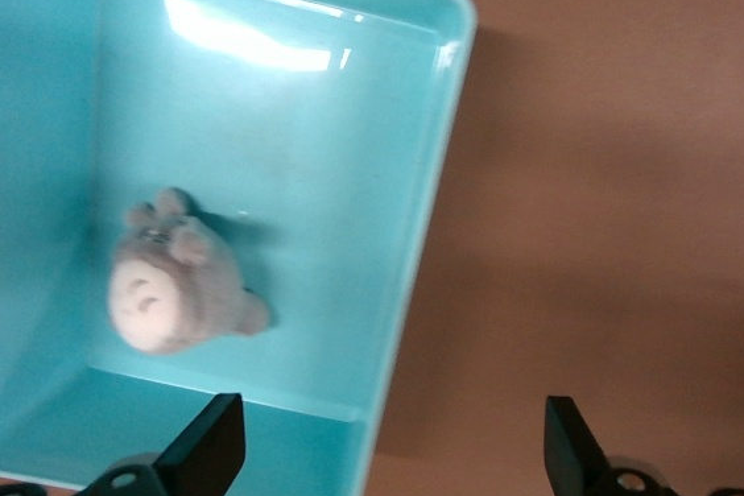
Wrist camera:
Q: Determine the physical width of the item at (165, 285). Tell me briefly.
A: 3.3 inches or so.
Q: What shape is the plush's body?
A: Rounded and plump.
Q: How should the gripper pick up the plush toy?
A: Close the jaws gently around its soft body and lift it straight up out of the bin.
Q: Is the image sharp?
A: No, it's somewhat blurry.
